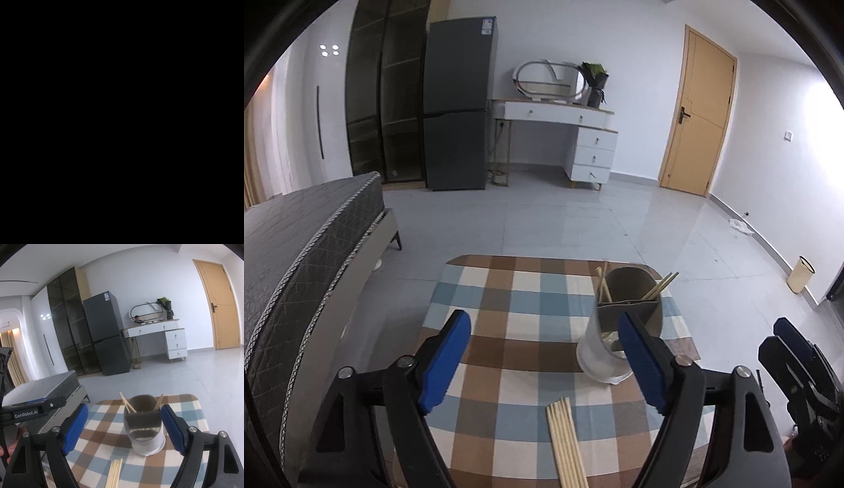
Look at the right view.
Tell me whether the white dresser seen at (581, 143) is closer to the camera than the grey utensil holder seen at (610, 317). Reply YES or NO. NO
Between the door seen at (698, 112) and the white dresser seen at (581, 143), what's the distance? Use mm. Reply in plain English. In the real scene, the door seen at (698, 112) and the white dresser seen at (581, 143) are separated by 1688 millimeters, point to point.
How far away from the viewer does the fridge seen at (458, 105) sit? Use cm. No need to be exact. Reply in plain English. Looking through the camera, the fridge seen at (458, 105) is about 128 centimeters away.
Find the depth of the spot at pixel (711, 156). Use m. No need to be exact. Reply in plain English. The spot at pixel (711, 156) sits 2.19 meters from the camera.
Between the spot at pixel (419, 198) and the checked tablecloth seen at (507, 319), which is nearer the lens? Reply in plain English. In the depth comparison of the checked tablecloth seen at (507, 319) and the spot at pixel (419, 198), the closer one is the checked tablecloth seen at (507, 319).
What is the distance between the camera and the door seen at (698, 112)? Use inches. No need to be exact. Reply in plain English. Relative to the camera, the door seen at (698, 112) sits at a depth of 72 inches.
